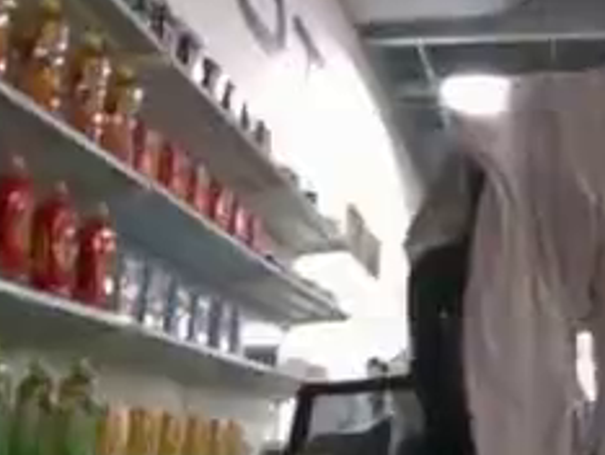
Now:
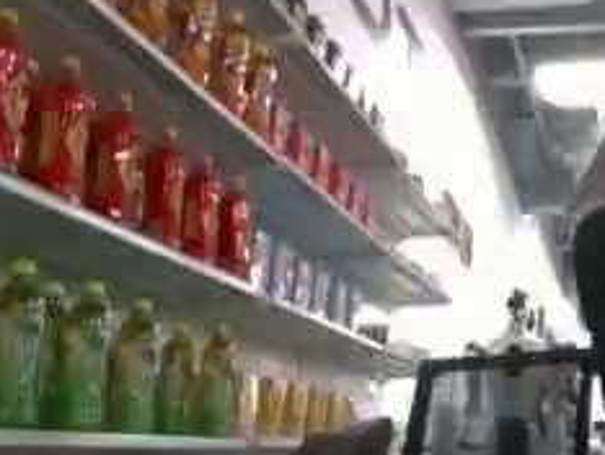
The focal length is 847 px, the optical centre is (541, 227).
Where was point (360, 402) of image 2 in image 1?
[255, 424]
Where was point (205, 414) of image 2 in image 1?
[63, 453]
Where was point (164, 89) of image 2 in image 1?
[4, 118]
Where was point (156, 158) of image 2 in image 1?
out of view
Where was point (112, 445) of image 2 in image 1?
out of view
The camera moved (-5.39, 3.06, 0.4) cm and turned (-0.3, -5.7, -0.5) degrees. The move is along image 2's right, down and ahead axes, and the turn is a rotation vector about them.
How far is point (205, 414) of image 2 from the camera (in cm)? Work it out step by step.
Match in image 1: (63, 453)
Lens distortion: too large to triangulate
Estimated depth ≈ 119.7 cm
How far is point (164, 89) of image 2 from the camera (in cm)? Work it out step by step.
Match in image 1: (4, 118)
Lens distortion: too large to triangulate
Estimated depth ≈ 109.0 cm
